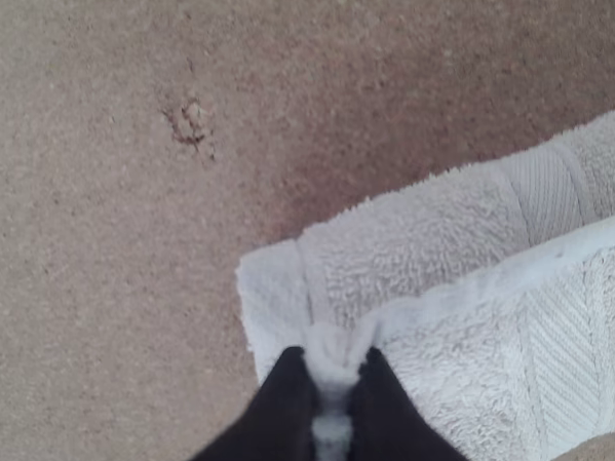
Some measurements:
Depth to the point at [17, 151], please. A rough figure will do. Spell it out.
One hundred fifty-nine millimetres.

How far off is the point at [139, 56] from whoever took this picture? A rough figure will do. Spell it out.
One hundred fifty-five millimetres.

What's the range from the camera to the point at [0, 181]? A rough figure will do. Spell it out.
One hundred sixty millimetres.

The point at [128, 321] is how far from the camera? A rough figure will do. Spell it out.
One hundred sixty-one millimetres.

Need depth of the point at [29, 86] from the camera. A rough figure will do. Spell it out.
One hundred fifty-seven millimetres.

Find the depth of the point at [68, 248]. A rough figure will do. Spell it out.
One hundred sixty millimetres.

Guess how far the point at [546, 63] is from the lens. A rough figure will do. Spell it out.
One hundred fifty-one millimetres.

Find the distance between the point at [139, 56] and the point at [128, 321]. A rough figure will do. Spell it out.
Seventy-nine millimetres.

